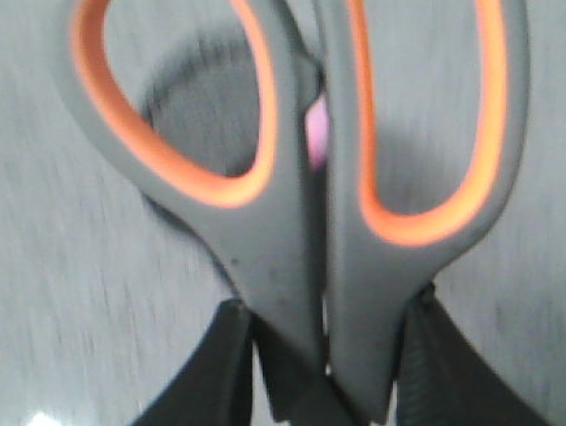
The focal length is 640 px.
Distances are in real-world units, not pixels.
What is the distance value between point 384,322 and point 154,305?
8.77 inches

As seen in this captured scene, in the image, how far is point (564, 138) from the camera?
314 millimetres

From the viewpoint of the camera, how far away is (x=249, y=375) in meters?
0.10

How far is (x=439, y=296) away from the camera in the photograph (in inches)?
11.76

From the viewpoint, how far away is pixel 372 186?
105 mm

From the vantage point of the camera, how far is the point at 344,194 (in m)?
0.10

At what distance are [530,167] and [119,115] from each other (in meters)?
0.26

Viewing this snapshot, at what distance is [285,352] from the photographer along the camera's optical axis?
4.45 inches

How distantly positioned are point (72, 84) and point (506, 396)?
0.08m

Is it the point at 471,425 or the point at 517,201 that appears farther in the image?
the point at 517,201

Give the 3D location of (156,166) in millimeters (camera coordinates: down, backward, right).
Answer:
(-7, -101, -20)

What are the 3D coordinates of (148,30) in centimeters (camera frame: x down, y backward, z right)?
(-10.6, -37.3, -7.8)

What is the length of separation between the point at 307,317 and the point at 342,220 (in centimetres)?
1.8

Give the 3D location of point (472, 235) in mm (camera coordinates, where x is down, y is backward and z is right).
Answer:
(4, -107, 32)

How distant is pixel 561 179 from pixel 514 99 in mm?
221

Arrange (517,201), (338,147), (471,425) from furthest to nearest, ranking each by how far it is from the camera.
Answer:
(517,201)
(338,147)
(471,425)

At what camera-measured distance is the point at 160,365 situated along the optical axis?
0.31 metres

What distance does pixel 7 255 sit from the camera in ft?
1.11

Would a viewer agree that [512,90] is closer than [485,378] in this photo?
No

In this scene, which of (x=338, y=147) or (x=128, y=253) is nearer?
(x=338, y=147)

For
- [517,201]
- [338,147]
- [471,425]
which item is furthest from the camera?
[517,201]

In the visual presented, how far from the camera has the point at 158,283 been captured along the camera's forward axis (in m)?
0.32

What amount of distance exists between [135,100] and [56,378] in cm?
14.7
